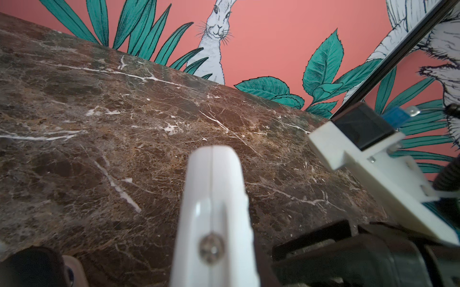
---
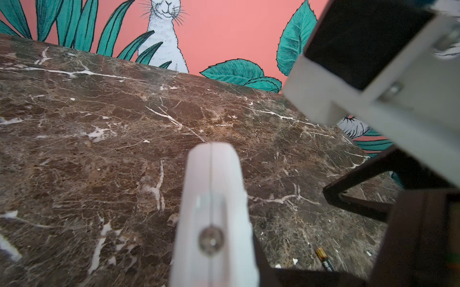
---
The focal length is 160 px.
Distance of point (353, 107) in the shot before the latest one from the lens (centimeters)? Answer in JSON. {"estimate_cm": 12.3}
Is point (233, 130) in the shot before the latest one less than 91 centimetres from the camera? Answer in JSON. {"estimate": true}
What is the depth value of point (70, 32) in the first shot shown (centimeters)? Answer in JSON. {"estimate_cm": 38.8}
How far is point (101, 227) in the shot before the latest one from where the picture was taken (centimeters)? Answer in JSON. {"estimate_cm": 15.9}
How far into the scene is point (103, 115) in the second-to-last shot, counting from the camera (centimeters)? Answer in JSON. {"estimate_cm": 25.2}
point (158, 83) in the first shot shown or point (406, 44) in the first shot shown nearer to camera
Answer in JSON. {"estimate": "point (158, 83) in the first shot shown"}
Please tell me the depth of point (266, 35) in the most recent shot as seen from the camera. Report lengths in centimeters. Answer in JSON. {"estimate_cm": 50.4}
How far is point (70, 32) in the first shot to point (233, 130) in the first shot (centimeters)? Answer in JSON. {"estimate_cm": 45.3}
